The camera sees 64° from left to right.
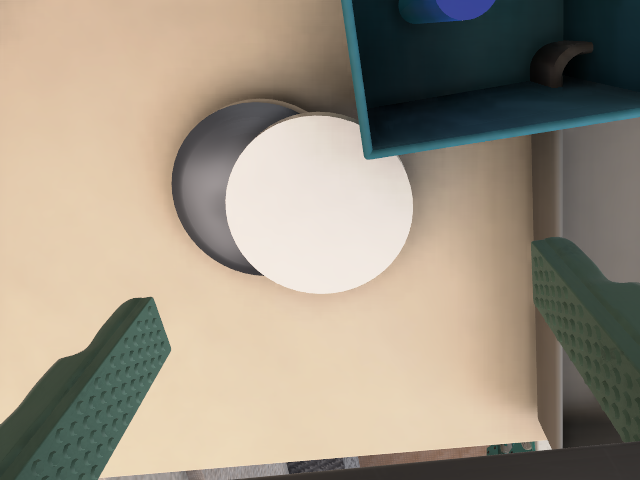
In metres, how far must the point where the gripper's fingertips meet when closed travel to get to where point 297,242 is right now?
0.097

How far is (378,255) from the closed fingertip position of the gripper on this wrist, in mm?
98

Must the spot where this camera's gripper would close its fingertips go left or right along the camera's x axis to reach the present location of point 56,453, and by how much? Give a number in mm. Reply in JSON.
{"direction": "left", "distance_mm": 58}

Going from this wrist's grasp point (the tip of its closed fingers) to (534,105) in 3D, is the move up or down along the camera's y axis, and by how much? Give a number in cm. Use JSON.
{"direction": "up", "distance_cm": 6.5}

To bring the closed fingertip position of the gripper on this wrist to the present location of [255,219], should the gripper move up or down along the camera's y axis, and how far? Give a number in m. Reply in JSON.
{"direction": "up", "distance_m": 0.027}

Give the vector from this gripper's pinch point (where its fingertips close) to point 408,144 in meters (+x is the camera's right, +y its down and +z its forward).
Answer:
(0.022, -0.047, 0.007)

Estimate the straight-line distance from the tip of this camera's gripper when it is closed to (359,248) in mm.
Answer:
96

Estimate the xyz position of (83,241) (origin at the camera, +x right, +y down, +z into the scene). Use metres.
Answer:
(-0.135, 0.001, 0.290)

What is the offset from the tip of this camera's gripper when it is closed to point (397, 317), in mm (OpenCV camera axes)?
(40, 28, 145)

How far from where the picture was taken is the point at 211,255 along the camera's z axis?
26.7cm

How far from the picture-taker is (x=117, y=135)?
10.45 inches

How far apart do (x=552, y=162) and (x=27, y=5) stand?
253 millimetres

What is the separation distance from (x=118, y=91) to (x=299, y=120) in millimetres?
101

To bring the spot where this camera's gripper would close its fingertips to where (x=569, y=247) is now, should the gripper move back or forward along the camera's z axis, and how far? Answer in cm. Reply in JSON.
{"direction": "back", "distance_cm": 2.0}

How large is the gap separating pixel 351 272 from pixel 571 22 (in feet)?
0.477

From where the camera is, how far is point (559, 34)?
0.741 ft

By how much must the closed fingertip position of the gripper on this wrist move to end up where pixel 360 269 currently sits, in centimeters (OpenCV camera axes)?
(1.4, -0.3, 9.8)

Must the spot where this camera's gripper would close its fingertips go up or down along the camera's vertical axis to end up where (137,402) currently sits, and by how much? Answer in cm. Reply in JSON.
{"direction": "down", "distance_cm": 2.6}

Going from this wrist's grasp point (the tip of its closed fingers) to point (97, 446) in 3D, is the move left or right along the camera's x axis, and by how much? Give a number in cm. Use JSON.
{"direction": "left", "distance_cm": 5.7}

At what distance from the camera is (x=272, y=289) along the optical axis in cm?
29.4
